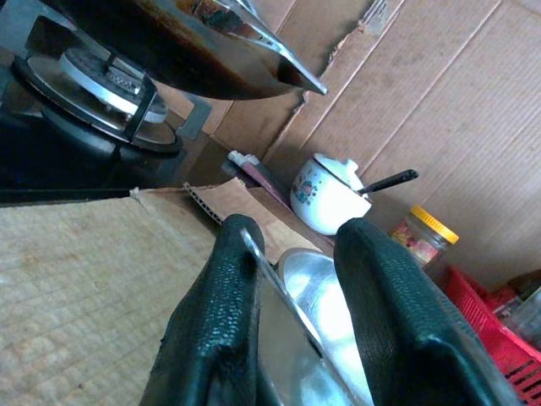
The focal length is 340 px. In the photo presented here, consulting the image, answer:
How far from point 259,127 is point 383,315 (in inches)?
24.12

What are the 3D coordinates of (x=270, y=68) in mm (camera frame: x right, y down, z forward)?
(-1, -102, 266)

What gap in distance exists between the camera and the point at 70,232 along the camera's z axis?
0.170 m

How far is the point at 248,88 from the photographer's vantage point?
312 mm

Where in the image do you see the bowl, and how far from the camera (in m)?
(325, 304), 0.200 m

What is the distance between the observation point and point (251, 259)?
3.10 inches

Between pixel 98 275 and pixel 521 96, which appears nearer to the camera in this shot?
pixel 98 275

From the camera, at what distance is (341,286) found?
9.8 cm

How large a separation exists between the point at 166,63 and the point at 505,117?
1.636 feet

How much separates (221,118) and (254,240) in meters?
0.622

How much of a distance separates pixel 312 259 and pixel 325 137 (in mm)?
450

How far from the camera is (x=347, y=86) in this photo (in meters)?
0.589

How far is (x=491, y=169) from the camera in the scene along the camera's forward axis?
53.0cm

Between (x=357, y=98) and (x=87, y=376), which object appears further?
(x=357, y=98)

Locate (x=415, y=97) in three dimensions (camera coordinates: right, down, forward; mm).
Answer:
(235, -165, 556)

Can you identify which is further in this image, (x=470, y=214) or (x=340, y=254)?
(x=470, y=214)

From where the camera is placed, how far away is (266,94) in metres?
0.319

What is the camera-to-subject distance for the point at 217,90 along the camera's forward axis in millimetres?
335
